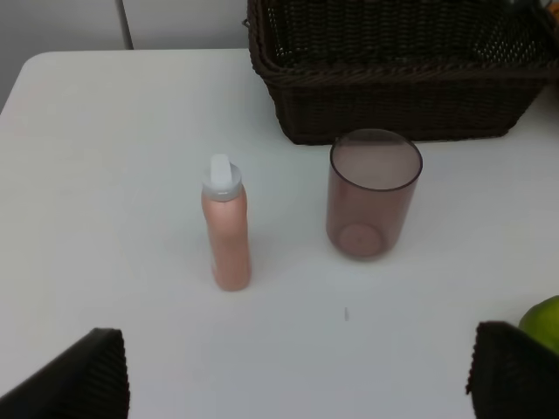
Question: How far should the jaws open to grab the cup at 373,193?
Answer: Approximately 6.5 centimeters.

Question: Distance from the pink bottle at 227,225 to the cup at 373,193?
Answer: They're about 10.7 centimeters apart.

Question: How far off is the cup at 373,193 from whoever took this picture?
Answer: 38.2 centimeters.

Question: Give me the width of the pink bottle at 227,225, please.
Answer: 2.9 centimeters

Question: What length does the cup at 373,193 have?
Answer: I'd put the cup at 373,193 at 10.9 centimeters.

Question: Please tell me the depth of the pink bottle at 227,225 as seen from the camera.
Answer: It's roughly 38.0 centimeters from the lens.

